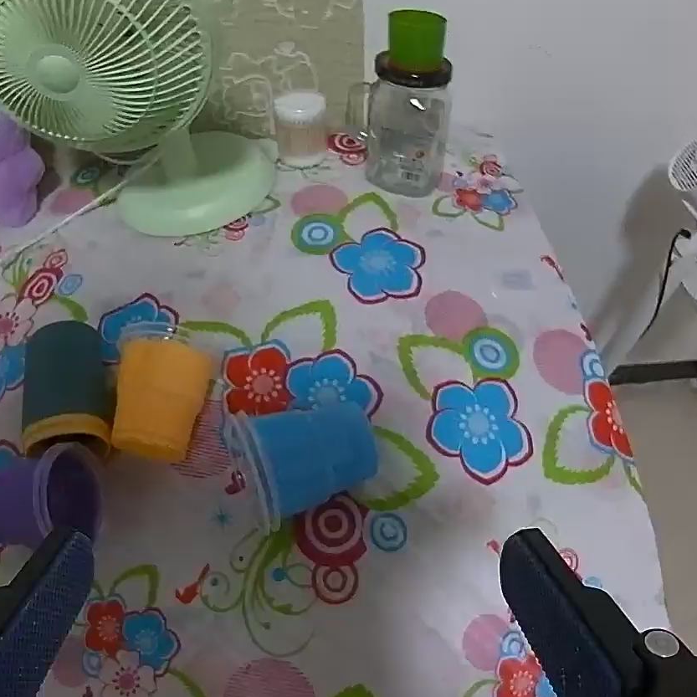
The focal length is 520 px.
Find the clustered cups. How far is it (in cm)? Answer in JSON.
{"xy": [150, 402], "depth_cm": 32.7}
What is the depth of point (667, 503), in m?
1.01
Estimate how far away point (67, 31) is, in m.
0.26
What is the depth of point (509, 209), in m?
0.48
